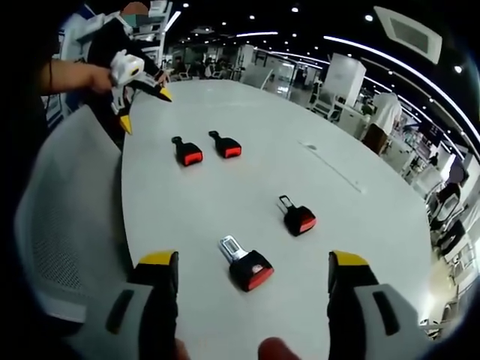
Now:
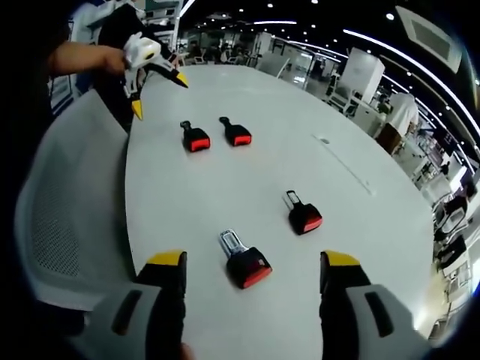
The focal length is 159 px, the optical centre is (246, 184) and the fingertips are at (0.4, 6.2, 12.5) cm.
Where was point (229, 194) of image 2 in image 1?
[224, 203]
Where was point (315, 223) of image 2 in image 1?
[309, 223]
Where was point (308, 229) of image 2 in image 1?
[304, 229]
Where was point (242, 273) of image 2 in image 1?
[245, 276]
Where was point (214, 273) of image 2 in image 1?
[217, 278]
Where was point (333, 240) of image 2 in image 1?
[330, 238]
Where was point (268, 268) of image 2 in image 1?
[269, 269]
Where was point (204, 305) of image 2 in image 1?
[210, 310]
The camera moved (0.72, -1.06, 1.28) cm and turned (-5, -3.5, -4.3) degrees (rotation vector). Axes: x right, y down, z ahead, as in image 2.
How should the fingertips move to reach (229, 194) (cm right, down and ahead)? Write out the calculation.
Match in image 1: (224, 203)
Lens distortion: small
Without the rotation = (224, 203) rotated by (5, 3.5, 4.3) degrees = (233, 188)
Shift in y = 188 - 194 = -6 px, too small to triangulate
Depth by eye ~ 28.9 cm
Right of the camera = (x - centre x) * depth / focal length = (229 - 246) * 28.9 / 159 = -3.1 cm
Down from the camera = (y - centre y) * depth / focal length = (194 - 184) * 28.9 / 159 = 1.8 cm
Offset = (right, down, depth) - fingertips = (-3.1, 1.8, 28.9) - (0.4, 6.2, 12.5) = (-3.5, -4.4, 16.4) cm
If I closed now, would that point be between the fingertips? no
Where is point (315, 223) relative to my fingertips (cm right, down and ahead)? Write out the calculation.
Match in image 1: (309, 223)
Lens distortion: small
Without the rotation = (309, 223) rotated by (5, 3.5, 4.3) degrees = (317, 214)
Shift in y = 214 - 223 = -9 px, too small to triangulate
Depth by eye ~ 24.6 cm
Right of the camera ~ 11.7 cm
Down from the camera ~ 6.6 cm
Offset = (right, down, depth) - fingertips = (11.7, 6.6, 24.6) - (0.4, 6.2, 12.5) = (11.3, 0.4, 12.1) cm
If I closed now, would that point be between the fingertips? no
